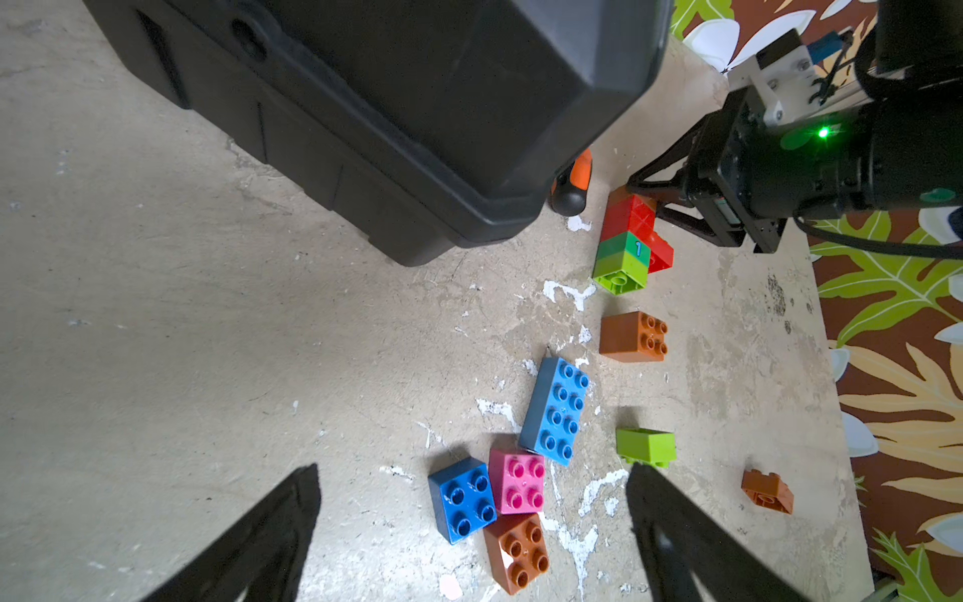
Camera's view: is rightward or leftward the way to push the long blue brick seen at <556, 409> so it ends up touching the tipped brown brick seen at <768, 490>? Rightward.
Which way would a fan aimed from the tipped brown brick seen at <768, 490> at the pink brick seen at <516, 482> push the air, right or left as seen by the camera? Left.
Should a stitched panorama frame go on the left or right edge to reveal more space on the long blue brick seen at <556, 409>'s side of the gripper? Right.
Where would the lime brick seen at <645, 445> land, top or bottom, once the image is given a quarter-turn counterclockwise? Top.
